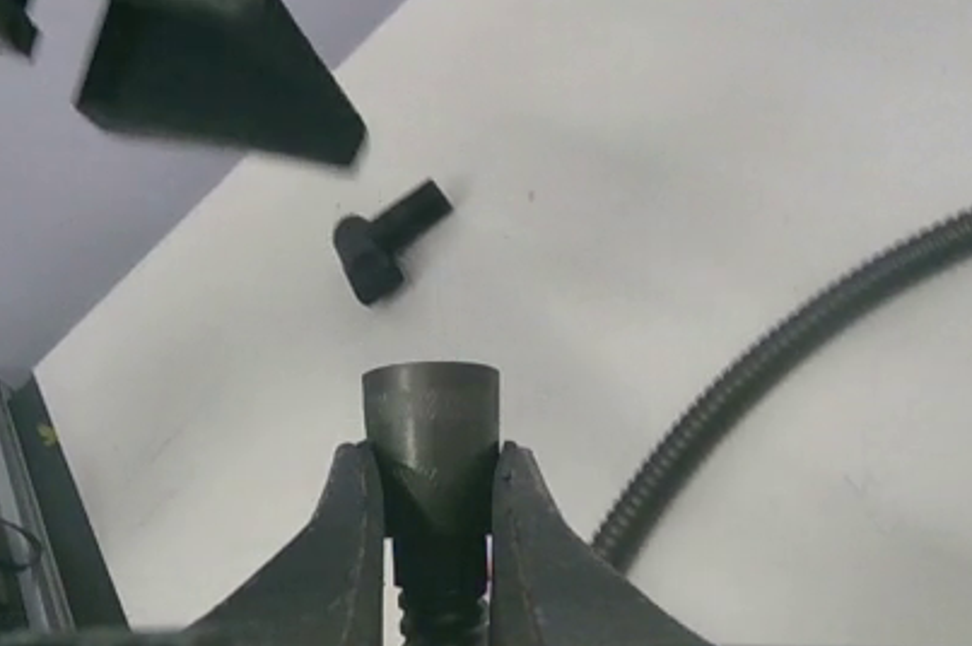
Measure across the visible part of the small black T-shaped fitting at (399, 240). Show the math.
Physical span ≈ 5.7 cm
Opposite edges: (342, 269), (440, 221)
Span in pixels = √((440 − 342)² + (269 − 221)²) = 109 px
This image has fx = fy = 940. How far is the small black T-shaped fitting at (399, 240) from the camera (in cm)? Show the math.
Distance from the camera = focal length × physical span ÷ span in pixels = 940 × 5.7 ÷ 109 = 49.2 cm
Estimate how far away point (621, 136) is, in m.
0.440
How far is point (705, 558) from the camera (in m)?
0.284
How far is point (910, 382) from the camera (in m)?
0.283
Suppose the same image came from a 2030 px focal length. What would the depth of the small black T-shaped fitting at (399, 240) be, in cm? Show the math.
Distance from the camera = focal length × physical span ÷ span in pixels = 2030 × 5.7 ÷ 109 = 106.2 cm
